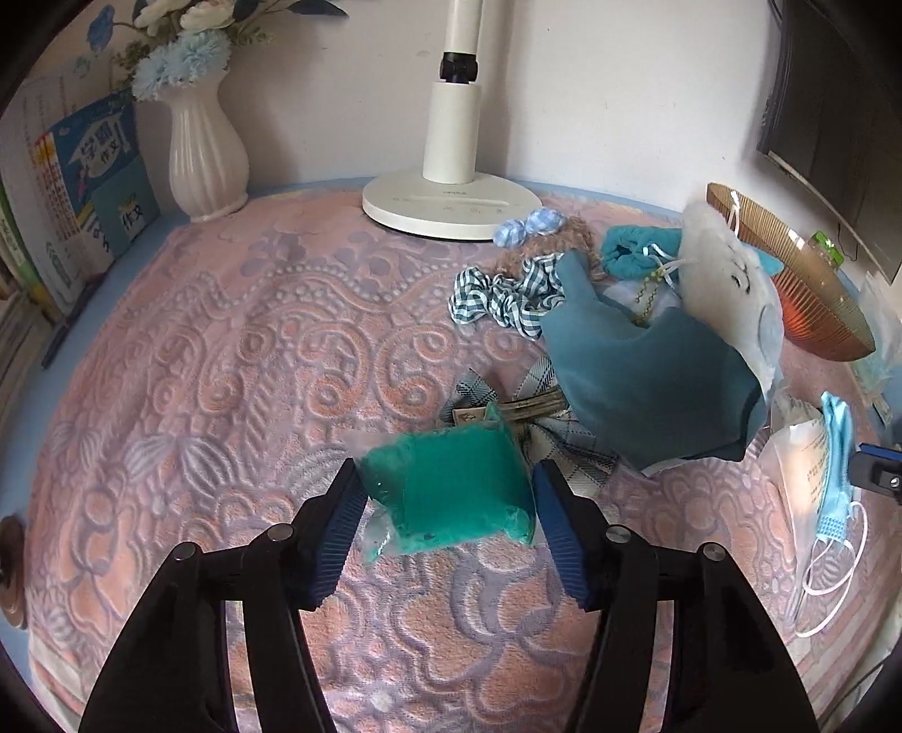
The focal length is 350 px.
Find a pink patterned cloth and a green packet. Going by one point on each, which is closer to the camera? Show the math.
Pink patterned cloth: at (283, 324), depth ≈ 17.7 cm
Green packet: at (446, 487), depth ≈ 9.8 cm
Depths: 9.8 < 17.7
Answer: green packet
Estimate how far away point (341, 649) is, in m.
0.089
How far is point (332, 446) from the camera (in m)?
0.138
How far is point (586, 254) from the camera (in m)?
0.168
